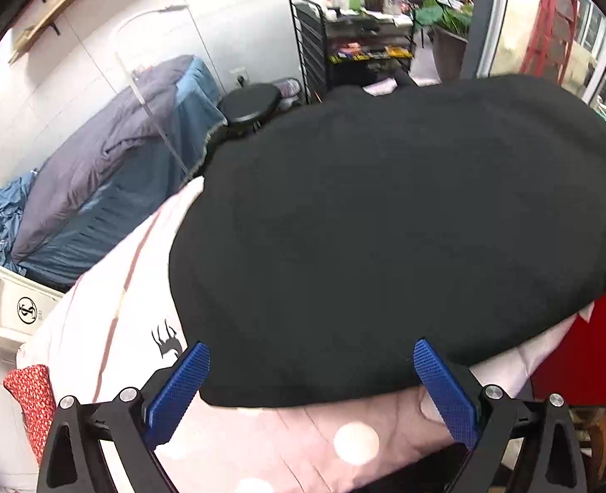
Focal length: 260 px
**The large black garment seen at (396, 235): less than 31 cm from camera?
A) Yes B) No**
A)

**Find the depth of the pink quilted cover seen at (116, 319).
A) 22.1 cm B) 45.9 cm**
B)

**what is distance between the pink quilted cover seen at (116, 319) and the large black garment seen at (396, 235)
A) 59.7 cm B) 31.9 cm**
A)

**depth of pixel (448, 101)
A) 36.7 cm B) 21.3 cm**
B)

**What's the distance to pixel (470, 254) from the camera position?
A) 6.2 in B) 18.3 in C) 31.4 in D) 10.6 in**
A)

